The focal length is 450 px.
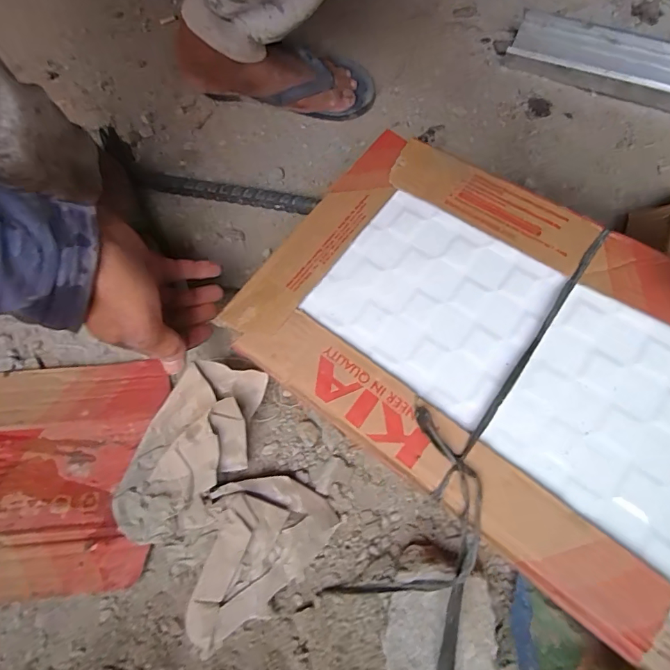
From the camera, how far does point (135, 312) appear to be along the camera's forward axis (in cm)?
33.0

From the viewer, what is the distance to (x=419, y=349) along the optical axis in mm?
360

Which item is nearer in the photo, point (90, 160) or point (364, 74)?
point (90, 160)

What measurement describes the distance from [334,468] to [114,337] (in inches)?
8.57

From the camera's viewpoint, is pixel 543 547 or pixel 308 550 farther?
pixel 308 550

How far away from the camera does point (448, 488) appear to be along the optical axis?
322mm

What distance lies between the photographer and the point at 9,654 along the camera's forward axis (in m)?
0.40

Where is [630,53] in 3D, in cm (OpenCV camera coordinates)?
(41.8, -39.8, 58.4)

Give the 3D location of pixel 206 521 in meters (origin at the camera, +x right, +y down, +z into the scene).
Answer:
(-0.106, 0.157, 0.407)

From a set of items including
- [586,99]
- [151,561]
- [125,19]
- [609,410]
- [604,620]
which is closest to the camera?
[604,620]

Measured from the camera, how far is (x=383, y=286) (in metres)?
0.39

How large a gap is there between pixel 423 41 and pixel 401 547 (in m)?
0.70

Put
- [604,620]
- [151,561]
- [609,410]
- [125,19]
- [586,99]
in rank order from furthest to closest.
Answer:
1. [125,19]
2. [586,99]
3. [151,561]
4. [609,410]
5. [604,620]

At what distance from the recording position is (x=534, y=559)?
0.30 m

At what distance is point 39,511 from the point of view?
438mm

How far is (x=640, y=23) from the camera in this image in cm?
65.4

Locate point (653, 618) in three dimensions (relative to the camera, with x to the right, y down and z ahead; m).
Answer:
(0.195, 0.172, 0.269)

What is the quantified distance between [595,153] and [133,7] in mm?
758

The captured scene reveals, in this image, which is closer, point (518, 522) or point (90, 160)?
point (518, 522)

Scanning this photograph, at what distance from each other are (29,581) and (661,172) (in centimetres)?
78.7

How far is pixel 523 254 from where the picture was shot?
36.6 cm

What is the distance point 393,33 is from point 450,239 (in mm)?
497

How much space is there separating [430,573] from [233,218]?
42.8 centimetres
